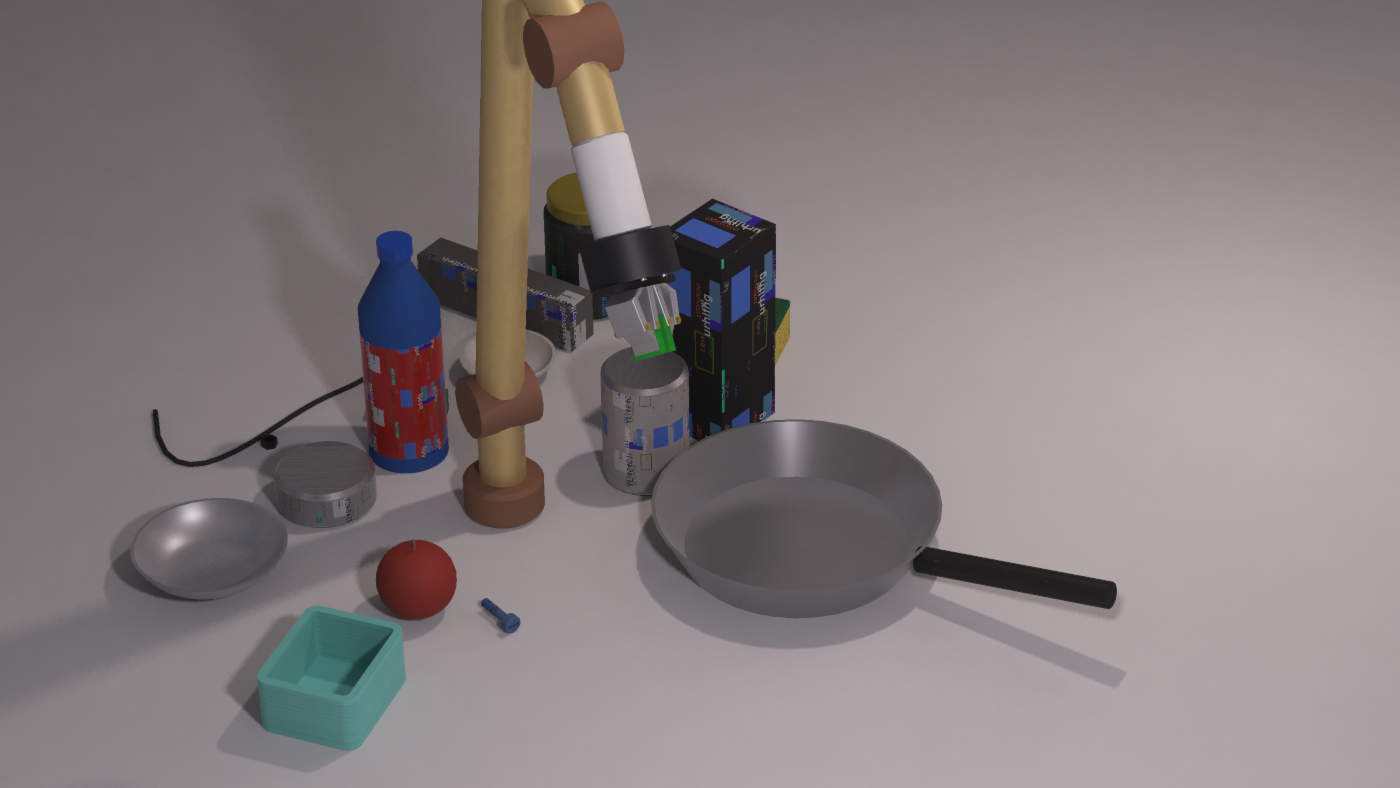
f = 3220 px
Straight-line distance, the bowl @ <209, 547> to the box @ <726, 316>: 0.47 m.
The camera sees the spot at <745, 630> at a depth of 2.59 m.
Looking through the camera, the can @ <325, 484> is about 2.70 m away.
